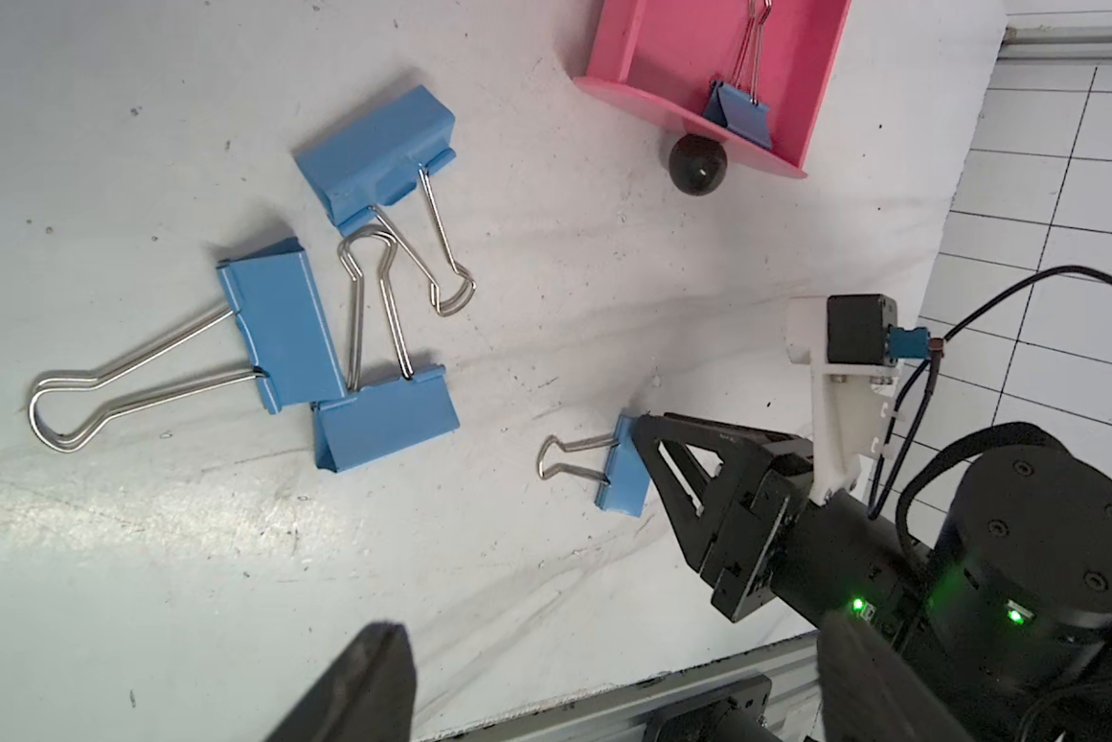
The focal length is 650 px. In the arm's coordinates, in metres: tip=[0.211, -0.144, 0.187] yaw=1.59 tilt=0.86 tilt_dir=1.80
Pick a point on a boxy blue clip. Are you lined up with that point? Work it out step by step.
Boxy blue clip: at (274, 306)
Spot straight below the gripper: (185, 337)
Offset right in the picture ~ 0.023 m
Offset up in the picture ~ 0.006 m
Picture right, in the arm's axes = (cos(yaw), sin(yaw)) = (cos(1.59), sin(1.59)) = (-0.019, 1.000)
Picture up, in the arm's axes = (-sin(yaw), cos(yaw)) = (-1.000, -0.019)
Move = offset right * picture right + offset up * picture up = 0.023 * (-0.019, 1.000) + 0.006 * (-1.000, -0.019) = (-0.006, 0.023) m
Goal = tip + move = (0.211, -0.144) + (-0.006, 0.023) = (0.205, -0.121) m
Distance to move = sqrt((-0.006)**2 + 0.023**2) = 0.024 m
Lined up (within 0.02 m)? 0.024 >= 0.02, so no
